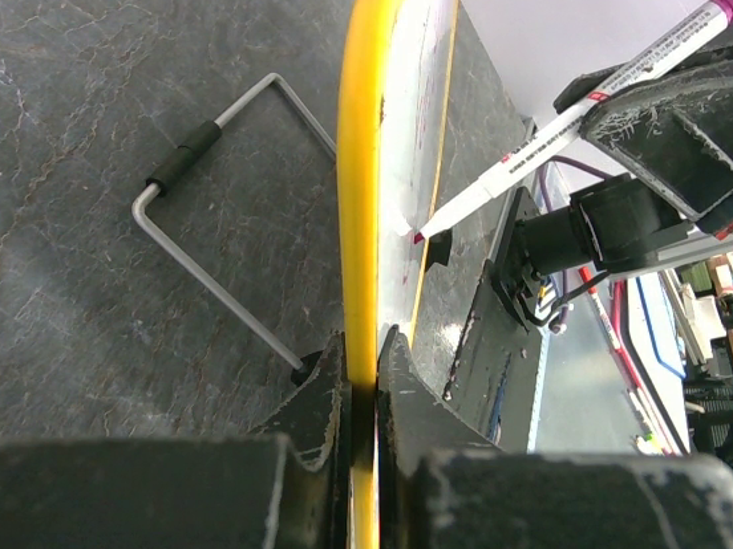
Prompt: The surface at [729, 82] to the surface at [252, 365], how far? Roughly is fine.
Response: Straight line: 22 cm.

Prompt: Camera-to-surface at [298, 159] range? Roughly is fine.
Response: I'd estimate 31 cm.

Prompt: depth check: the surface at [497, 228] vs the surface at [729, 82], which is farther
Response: I'd go with the surface at [497, 228].

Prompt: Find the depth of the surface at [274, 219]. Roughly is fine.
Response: Looks like 28 cm.

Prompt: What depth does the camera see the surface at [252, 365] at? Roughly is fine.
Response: Somewhere near 24 cm.

